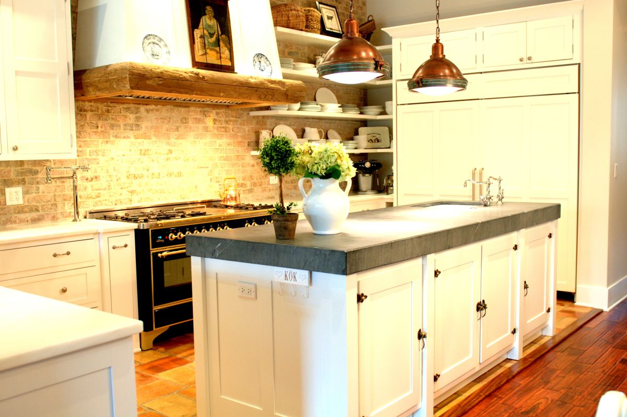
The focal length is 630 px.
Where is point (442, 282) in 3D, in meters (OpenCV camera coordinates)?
(0.66, 0.38, 3.21)

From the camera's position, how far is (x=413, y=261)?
9.72 ft

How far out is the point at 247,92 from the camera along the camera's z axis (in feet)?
16.3

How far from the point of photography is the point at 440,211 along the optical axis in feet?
13.7

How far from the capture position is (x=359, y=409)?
8.64 ft

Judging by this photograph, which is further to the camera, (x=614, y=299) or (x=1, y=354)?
(x=614, y=299)

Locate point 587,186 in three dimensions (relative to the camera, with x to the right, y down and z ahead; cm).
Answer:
(236, -19, 539)

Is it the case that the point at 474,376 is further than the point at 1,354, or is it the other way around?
the point at 474,376

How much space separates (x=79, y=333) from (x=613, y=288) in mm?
5113

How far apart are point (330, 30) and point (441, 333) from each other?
4.24 meters

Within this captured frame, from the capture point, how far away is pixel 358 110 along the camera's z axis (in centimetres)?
681

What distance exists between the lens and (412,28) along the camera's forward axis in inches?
243

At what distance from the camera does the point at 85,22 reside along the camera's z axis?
4488mm

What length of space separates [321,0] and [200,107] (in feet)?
7.24

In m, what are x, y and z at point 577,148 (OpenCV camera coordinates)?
(2.28, -0.52, 5.41)

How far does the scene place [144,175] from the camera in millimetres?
4980

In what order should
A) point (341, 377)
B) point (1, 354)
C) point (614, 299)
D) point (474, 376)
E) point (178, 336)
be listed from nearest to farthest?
point (1, 354)
point (341, 377)
point (474, 376)
point (178, 336)
point (614, 299)

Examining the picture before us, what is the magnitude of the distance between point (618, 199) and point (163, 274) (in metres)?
4.02

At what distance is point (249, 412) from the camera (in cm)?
291

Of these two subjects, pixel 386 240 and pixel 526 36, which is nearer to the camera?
pixel 386 240

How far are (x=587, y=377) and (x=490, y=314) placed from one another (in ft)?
2.27

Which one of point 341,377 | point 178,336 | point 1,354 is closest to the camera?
point 1,354

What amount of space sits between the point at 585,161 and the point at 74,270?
418cm
